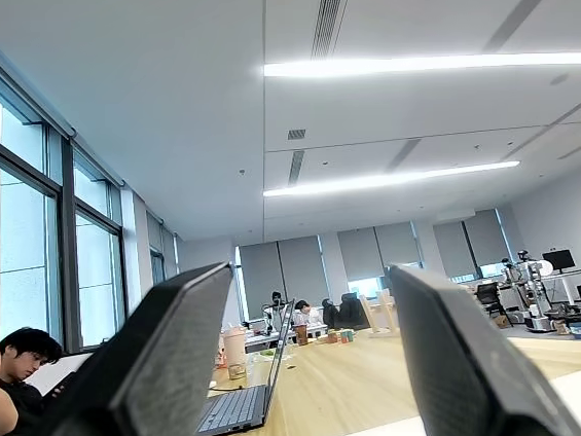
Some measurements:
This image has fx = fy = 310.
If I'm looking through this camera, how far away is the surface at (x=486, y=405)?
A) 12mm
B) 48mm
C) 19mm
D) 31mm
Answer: B)
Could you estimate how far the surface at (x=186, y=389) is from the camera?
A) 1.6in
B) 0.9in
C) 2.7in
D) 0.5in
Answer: C)
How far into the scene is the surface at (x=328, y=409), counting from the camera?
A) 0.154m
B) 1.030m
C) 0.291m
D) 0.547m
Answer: D)
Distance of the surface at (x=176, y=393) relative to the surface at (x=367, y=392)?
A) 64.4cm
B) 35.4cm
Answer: A)
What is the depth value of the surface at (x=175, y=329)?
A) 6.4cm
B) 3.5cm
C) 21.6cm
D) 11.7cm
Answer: A)
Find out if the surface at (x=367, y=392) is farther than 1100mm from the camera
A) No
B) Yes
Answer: A)
